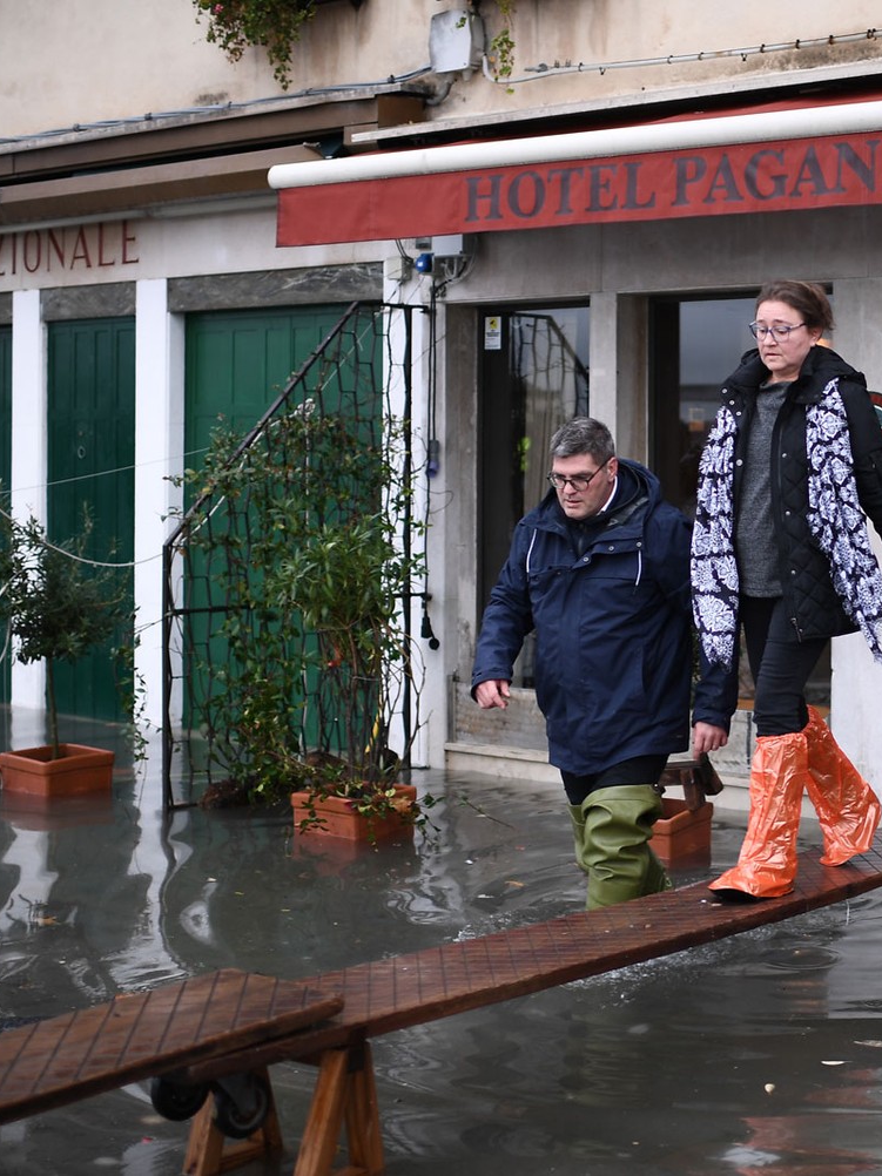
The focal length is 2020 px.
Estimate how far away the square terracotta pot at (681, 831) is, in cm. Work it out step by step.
Edges: (668, 795), (668, 866)
True size ≈ 29.1 cm
Size in pixels = 866 − 795 = 71 px
Distance from the camera = focal length × true size / size in pixels = 2020 × 29.1 / 71 = 827.9 cm
